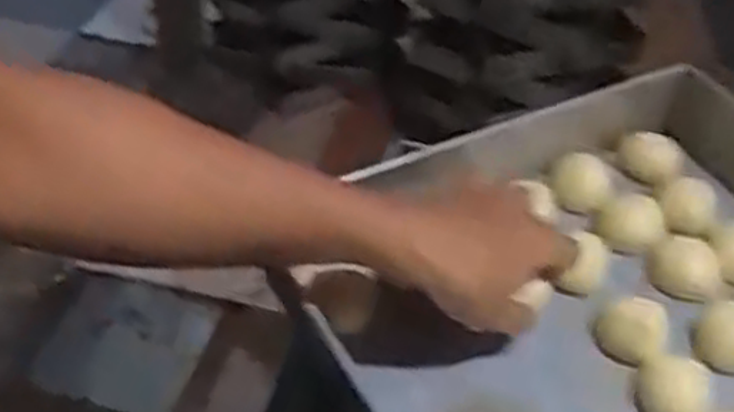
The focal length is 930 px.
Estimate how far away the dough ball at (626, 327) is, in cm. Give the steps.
Opposite edges: (592, 331), (669, 331)
Physical size ≈ 5.4 cm
Apparent size = 669 - 592 = 77 px
Distance from the camera = focal length × physical size / apparent size = 930 × 5.4 / 77 = 65.2 cm
